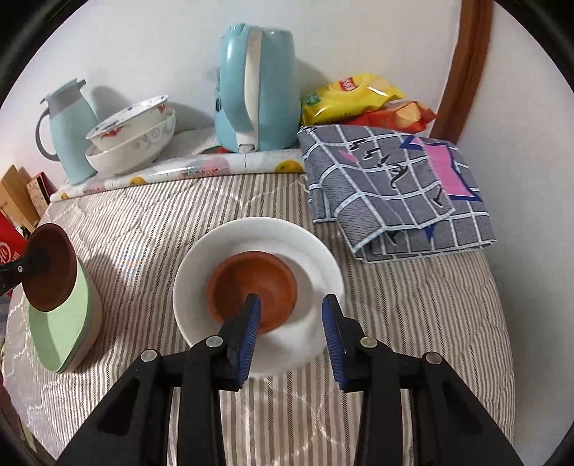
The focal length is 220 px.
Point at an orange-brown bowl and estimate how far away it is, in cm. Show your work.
Position in the image: (251, 287)
Edge pixels: (209, 277), (296, 303)
Apparent size = √((296 − 209)² + (303 − 277)²) = 91 px
True size ≈ 7.2 cm
Depth = focal length × true size / apparent size = 220 × 7.2 / 91 = 17.4 cm
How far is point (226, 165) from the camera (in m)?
0.282
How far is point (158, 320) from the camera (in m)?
0.183
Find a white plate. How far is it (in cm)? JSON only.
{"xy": [258, 237], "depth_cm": 18.4}
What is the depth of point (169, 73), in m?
0.294
